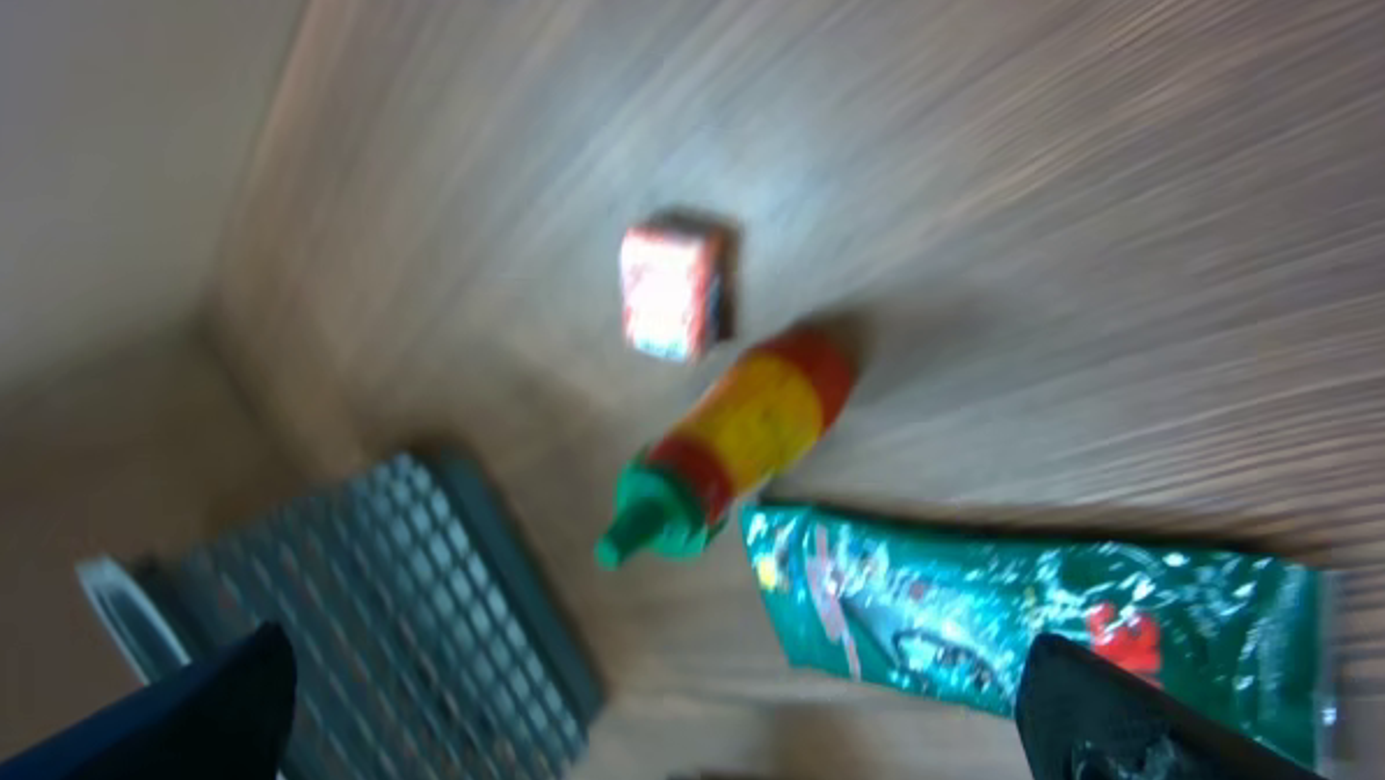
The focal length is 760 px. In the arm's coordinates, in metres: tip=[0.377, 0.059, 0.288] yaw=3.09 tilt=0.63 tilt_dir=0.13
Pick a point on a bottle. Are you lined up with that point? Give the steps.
Bottle: at (764, 414)
Where the gripper would land, going straight down: (1090, 175)
Gap right in the picture ≈ -0.096 m
Gap up in the picture ≈ -0.110 m
Picture right, in the arm's axes = (cos(yaw), sin(yaw)) = (cos(3.09), sin(3.09)) = (-0.999, 0.052)
Picture up, in the arm's axes = (-sin(yaw), cos(yaw)) = (-0.052, -0.999)
Move = gap right × picture right + gap up × picture up = -0.096 × (-0.999, 0.052) + (-0.110) × (-0.052, -0.999) = (0.102, 0.105) m
Goal = tip + move = (0.377, 0.059) + (0.102, 0.105) = (0.479, 0.164) m
Distance to move = √(0.102² + 0.105²) = 0.146 m
Lined up (within 0.02 m)? 0.146 ≥ 0.02, so no
